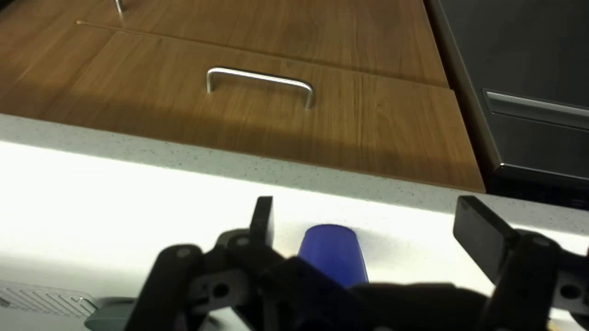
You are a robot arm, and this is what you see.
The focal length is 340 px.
Less than 20 centimeters from the camera: is that where the handle at (260,77) is? Answer: No
please estimate depth for point (347,60)
Report lengths in cm. Answer: Roughly 43.4 centimeters
Distance of point (42,129) from the lens (cm)? Answer: Roughly 25.9 centimeters
